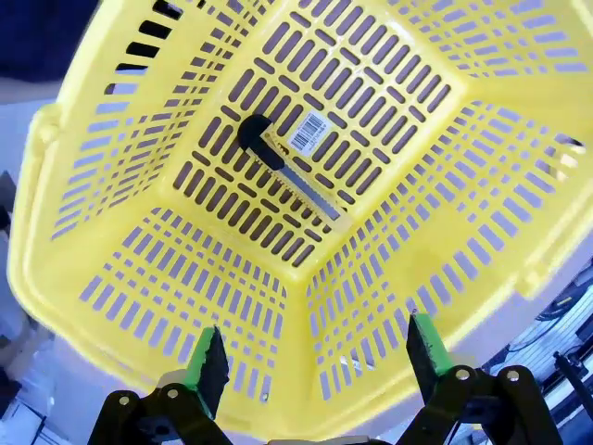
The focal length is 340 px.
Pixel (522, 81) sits 19.2 centimetres from the camera.
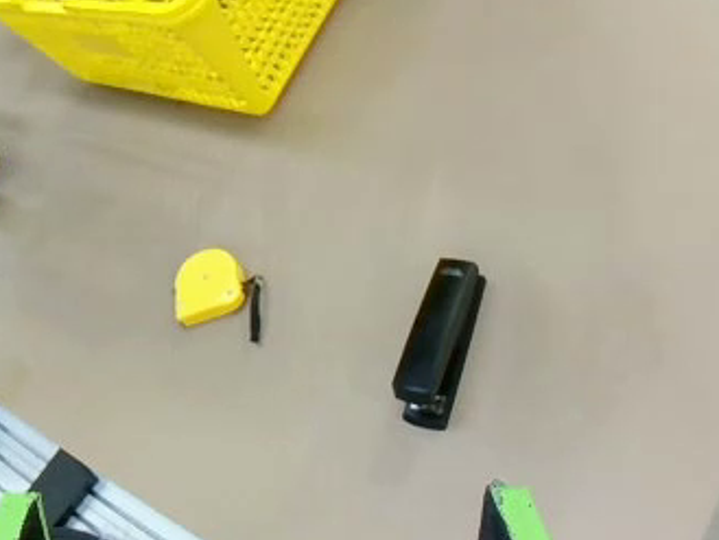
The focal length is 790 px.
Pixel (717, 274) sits 53.7 centimetres from the camera.
